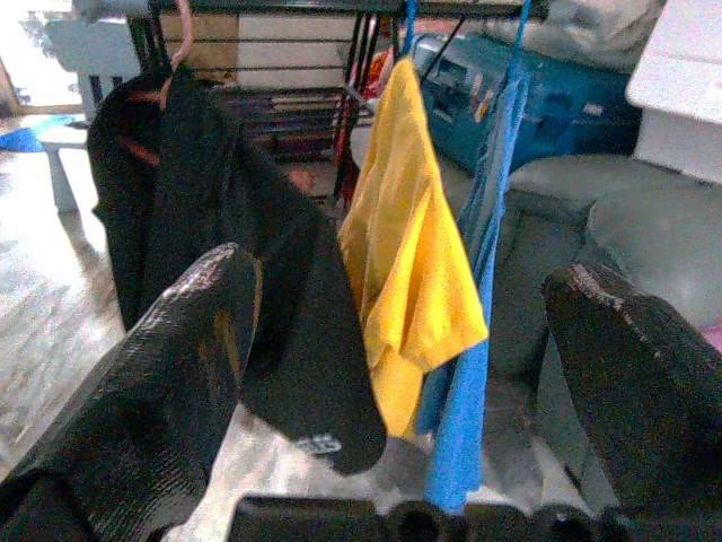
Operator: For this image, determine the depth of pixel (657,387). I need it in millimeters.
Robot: 68 millimeters.
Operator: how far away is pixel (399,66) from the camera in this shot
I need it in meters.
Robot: 0.461 meters.
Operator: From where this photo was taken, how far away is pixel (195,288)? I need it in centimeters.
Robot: 7.8 centimeters.
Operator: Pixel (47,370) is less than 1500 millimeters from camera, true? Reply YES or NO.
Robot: YES.
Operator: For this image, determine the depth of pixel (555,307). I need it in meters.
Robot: 0.097 meters.
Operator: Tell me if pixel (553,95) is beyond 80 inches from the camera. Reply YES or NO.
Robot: NO.
